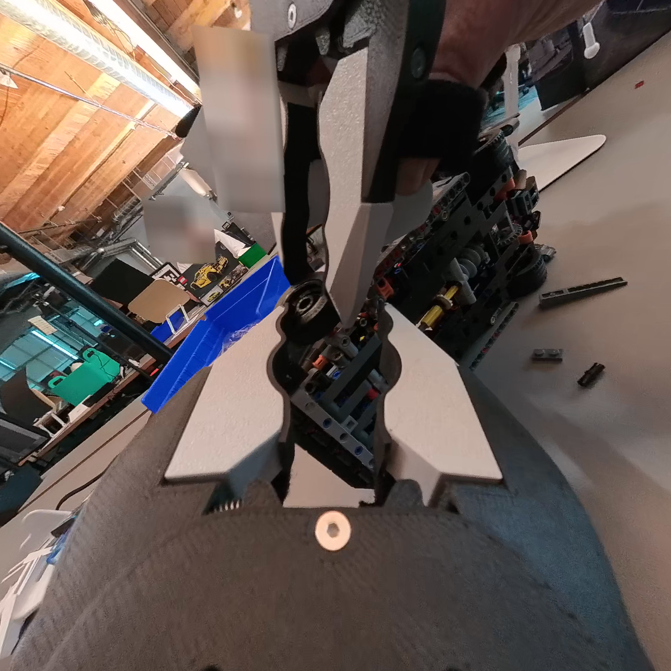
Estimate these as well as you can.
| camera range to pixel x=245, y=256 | 196.1 centimetres |
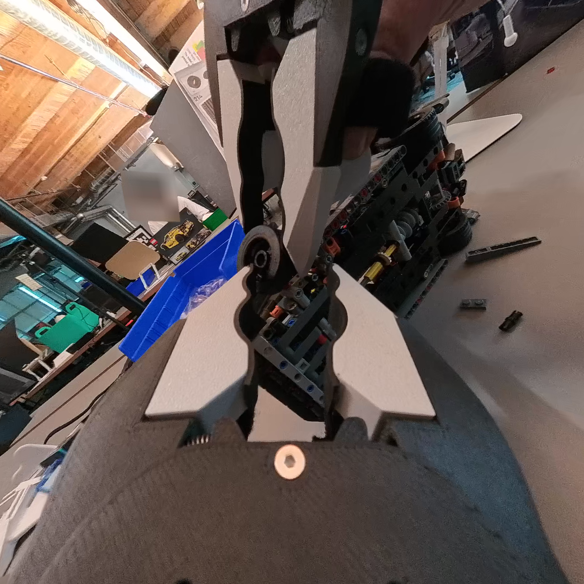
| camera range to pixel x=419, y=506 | 4.3 centimetres |
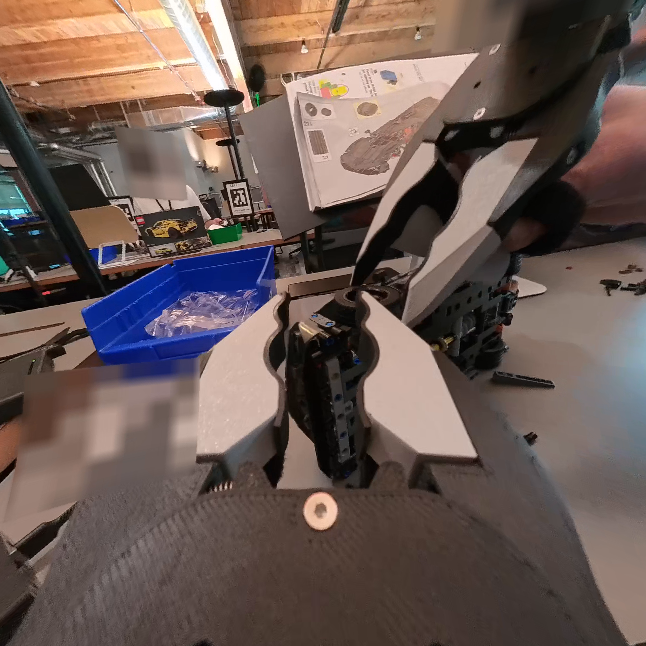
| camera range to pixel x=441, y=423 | 6.9 centimetres |
